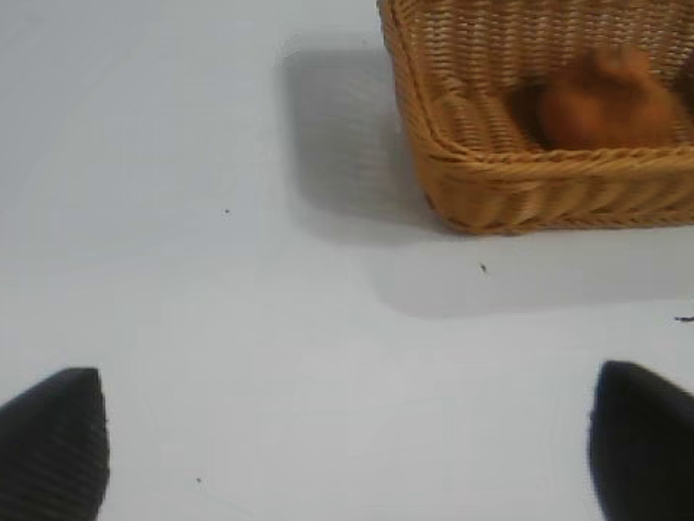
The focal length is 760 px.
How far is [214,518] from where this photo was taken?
0.358 meters

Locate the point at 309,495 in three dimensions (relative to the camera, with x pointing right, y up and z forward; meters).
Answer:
(-0.018, -0.114, 0.368)

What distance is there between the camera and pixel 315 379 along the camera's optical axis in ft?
1.337

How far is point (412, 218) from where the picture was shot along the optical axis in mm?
483

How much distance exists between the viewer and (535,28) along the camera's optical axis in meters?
0.531

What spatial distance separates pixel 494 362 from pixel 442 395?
0.123ft

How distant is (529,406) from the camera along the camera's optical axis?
40.4cm

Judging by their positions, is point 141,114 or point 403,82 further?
point 141,114

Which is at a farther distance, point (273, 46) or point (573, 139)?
point (273, 46)

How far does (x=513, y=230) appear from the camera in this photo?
18.51 inches

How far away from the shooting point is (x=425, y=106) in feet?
1.388

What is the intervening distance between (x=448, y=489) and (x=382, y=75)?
329 millimetres

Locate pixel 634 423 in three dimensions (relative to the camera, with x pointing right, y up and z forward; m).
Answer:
(0.041, -0.023, 0.107)

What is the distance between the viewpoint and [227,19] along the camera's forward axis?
24.12 inches

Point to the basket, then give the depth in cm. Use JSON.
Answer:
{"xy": [570, 185], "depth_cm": 41.6}

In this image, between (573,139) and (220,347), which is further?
(573,139)

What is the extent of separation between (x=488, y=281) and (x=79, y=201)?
0.846ft

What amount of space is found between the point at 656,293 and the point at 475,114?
0.580 ft
